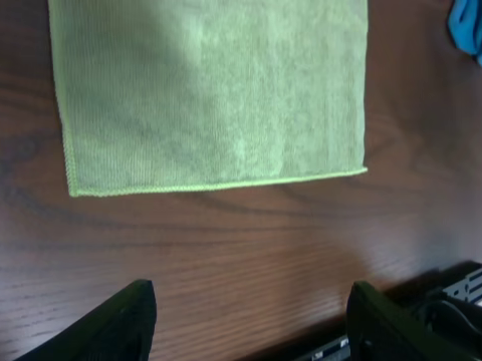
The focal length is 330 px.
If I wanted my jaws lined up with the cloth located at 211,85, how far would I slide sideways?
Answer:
left: 2.9 cm
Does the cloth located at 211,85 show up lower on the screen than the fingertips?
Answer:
no
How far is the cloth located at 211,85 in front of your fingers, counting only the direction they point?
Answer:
~19.1 cm
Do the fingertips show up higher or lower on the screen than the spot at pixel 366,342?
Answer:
higher
